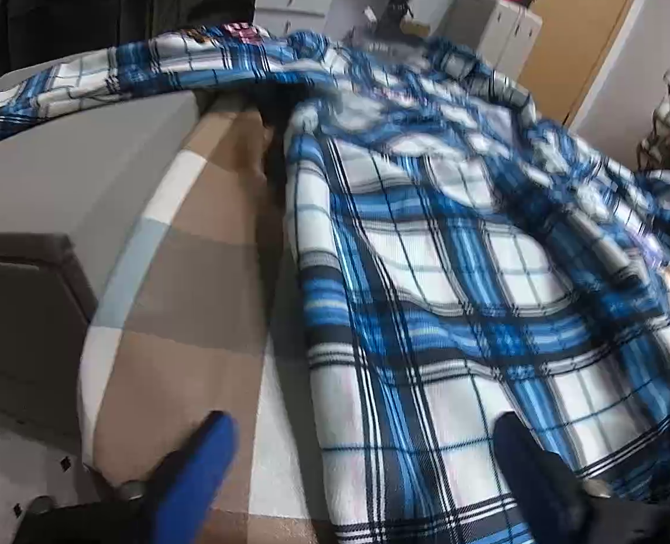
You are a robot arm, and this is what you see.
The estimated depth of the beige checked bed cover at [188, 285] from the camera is 14.8 centimetres.
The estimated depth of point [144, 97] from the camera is 18.8 centimetres.
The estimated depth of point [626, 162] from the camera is 153.4 centimetres.
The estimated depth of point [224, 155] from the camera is 20.9 centimetres.
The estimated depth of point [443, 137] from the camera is 31.9 centimetres.
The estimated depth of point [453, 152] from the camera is 29.1 centimetres.
